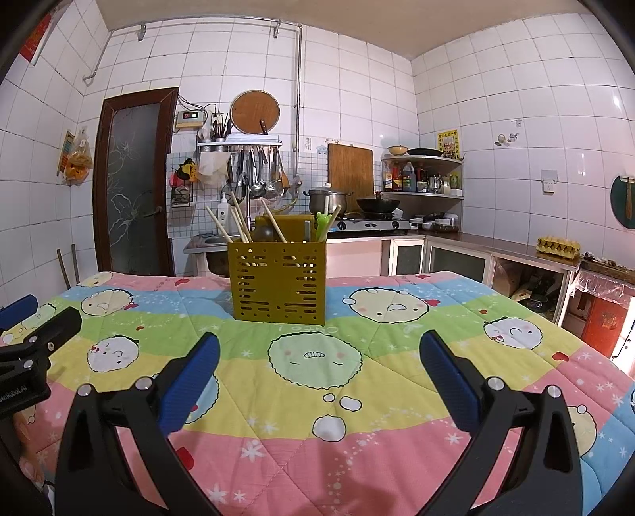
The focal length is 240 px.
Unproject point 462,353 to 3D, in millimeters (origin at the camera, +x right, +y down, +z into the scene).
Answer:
(183, 118, 254)

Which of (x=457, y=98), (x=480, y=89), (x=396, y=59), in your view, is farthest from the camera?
(x=396, y=59)

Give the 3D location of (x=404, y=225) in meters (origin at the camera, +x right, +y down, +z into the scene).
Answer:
(0.602, -0.248, 1.628)

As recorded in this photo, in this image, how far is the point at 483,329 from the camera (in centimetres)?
29.7

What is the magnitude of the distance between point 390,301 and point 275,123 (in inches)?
65.79

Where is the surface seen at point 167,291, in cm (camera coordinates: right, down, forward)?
(-33.8, 7.0, 47.0)

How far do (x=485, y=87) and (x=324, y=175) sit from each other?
1.70 m

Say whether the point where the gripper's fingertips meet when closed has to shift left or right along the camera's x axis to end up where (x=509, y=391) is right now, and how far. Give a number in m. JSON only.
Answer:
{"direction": "right", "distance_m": 0.061}

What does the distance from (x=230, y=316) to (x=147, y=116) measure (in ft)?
5.88

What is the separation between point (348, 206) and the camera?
1.88m

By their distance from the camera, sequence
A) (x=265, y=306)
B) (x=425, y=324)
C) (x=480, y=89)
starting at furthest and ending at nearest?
(x=480, y=89) > (x=265, y=306) > (x=425, y=324)

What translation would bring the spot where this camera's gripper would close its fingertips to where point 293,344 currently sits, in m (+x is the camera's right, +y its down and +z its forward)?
(-0.034, 0.074, 0.179)

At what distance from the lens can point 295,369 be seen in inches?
10.25

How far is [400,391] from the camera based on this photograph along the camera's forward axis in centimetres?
21.5

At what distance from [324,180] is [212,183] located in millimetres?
874

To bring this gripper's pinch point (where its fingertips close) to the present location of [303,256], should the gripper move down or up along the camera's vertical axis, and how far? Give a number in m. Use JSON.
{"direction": "up", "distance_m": 0.043}

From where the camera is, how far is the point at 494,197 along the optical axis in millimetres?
1557

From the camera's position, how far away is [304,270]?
36.4cm

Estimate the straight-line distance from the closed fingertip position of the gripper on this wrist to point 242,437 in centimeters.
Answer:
13.3

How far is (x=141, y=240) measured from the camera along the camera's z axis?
1.42 meters

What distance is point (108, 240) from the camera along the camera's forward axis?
1.30 meters

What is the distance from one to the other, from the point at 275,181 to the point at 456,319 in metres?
1.55

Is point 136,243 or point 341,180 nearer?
point 136,243

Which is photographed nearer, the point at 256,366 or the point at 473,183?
the point at 256,366

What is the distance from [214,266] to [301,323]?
998mm

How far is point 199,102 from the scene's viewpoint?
1.35 metres
